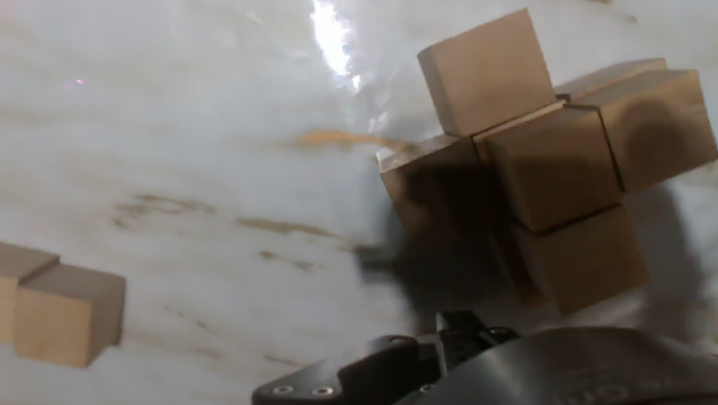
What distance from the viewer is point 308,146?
36.6cm

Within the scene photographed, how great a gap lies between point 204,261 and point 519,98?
0.247 m

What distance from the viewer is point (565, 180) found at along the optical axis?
10.36 inches

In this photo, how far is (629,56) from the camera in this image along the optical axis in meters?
0.352

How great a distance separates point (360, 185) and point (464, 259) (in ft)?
0.313

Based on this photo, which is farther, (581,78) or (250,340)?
(250,340)

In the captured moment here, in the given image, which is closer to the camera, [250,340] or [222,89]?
[222,89]

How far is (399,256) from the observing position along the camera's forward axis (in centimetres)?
38.2

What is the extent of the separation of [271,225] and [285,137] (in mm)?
65

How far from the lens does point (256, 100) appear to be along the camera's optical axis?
0.360 meters

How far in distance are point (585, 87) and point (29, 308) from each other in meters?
0.378

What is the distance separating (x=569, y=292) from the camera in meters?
0.275

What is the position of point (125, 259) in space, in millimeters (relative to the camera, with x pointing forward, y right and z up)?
(385, -172, -42)

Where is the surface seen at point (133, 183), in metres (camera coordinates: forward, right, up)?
(0.372, -0.161, 0.014)

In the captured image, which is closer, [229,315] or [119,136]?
[119,136]

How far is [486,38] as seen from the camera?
29.2 cm

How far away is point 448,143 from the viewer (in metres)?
0.310

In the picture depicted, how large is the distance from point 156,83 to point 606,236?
30.0 centimetres

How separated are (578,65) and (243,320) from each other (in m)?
0.304

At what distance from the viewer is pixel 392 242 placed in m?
0.380

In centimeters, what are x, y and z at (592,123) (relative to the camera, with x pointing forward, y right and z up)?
(25.7, 11.7, 3.9)
